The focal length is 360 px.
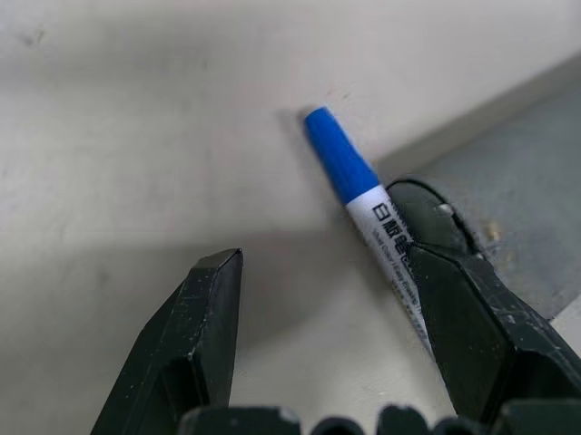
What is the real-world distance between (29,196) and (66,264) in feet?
0.073

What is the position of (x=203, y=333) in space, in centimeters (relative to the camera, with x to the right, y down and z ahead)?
(-1.6, 2.1, 6.6)

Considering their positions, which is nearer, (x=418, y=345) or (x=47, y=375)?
(x=47, y=375)

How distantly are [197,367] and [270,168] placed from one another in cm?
6.9

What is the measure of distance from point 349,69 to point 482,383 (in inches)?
4.39

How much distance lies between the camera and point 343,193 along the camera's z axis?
0.381 ft

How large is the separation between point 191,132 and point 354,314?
0.077m

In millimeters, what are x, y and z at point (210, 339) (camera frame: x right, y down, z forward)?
(-15, 23, 68)

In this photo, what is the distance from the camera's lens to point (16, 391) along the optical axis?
0.083 m

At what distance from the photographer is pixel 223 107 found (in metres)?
0.118

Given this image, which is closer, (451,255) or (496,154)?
(451,255)

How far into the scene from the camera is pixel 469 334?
7.2 cm

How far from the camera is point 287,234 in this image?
113 millimetres

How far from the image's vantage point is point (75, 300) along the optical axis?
9.3cm

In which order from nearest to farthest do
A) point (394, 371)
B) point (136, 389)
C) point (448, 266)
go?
point (136, 389)
point (448, 266)
point (394, 371)

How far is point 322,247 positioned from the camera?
0.114 metres

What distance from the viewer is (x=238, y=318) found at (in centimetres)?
10.1

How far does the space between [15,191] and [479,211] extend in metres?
0.128

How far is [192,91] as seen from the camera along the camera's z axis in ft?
0.386

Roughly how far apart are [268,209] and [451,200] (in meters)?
0.054

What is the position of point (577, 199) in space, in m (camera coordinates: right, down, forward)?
(0.091, -0.006, 0.112)

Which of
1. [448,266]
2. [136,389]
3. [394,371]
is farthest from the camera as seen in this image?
[394,371]

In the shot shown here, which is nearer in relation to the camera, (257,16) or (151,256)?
(151,256)
